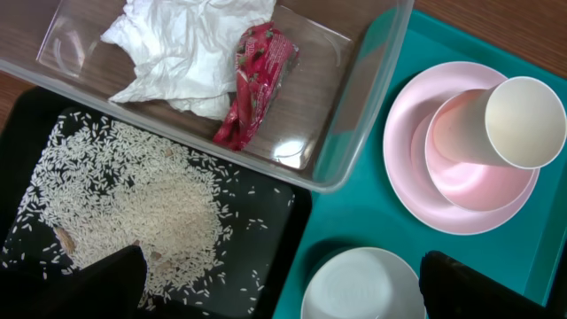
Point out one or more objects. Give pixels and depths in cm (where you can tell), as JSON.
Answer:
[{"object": "white bowl", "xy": [362, 288], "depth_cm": 30.8}, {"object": "black tray", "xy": [266, 231], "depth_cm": 30.1}, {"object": "clear tub", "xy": [354, 115]}, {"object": "red wrapper", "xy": [258, 84], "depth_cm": 24.8}, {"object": "pink plate", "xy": [416, 195], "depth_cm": 31.2}, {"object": "crumpled white napkin", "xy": [190, 49], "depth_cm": 26.1}]

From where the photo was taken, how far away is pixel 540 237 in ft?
1.112

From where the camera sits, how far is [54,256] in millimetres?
276

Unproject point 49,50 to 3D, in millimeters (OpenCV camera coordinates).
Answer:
(-230, -107, 278)

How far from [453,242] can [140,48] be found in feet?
1.275

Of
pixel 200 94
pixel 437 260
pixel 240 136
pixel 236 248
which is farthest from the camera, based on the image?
pixel 236 248

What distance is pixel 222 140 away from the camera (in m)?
0.242

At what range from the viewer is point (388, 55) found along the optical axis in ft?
0.732

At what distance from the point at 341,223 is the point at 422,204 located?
91mm

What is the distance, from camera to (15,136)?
10.67 inches

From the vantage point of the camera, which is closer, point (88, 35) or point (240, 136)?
point (240, 136)

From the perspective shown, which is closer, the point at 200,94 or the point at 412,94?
the point at 200,94

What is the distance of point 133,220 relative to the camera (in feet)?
0.928

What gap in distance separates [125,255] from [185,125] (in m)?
0.224

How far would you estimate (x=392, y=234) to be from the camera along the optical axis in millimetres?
317

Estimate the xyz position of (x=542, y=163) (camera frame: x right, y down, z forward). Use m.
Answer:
(0.210, 0.003, 0.231)

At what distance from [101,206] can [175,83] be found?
0.142 meters

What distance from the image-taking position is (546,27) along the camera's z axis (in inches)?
13.97
